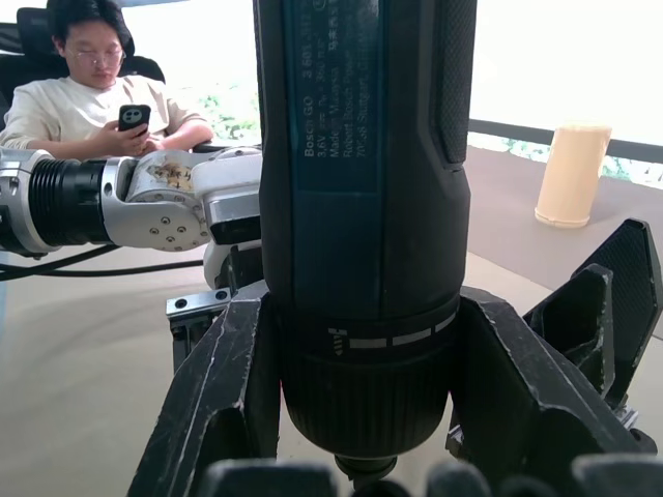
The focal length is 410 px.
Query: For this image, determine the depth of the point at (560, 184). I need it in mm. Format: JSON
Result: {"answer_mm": 454}
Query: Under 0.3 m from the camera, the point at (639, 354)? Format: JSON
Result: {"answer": true}
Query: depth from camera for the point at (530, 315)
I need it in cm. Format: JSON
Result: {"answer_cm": 12.5}
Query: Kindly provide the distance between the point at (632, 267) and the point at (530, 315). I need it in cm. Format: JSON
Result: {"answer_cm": 4.2}
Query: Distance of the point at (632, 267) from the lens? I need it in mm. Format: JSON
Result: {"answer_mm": 133}
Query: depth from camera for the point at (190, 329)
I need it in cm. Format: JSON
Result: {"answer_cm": 18.3}
